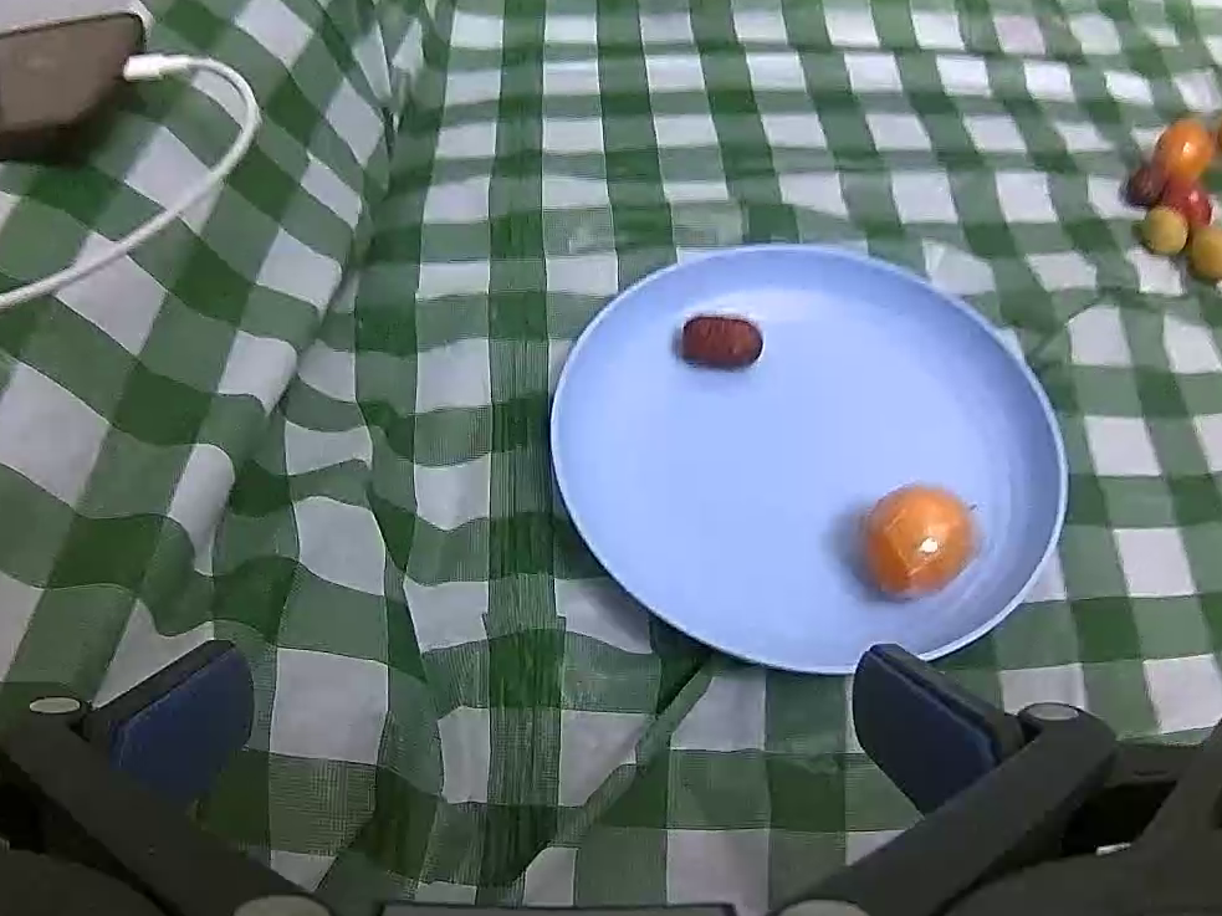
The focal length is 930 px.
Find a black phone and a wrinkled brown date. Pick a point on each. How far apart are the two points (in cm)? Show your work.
Black phone: at (16, 93), depth ~ 26.0 cm
Wrinkled brown date: at (714, 341), depth ~ 37.0 cm
Offset across the image ~ 25.9 cm
Depth offset = 37.0 - 26.0 = 11.0 cm
Distance = sqrt(offset across the image**2 + depth offset**2) = sqrt(25.9**2 + 11.0**2) = 28.1 cm
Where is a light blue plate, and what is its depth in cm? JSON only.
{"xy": [721, 491], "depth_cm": 33.9}
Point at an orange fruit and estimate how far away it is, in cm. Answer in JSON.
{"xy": [921, 537], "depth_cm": 29.0}
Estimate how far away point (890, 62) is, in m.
0.51
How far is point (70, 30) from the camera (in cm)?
28.3
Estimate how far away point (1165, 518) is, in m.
0.32
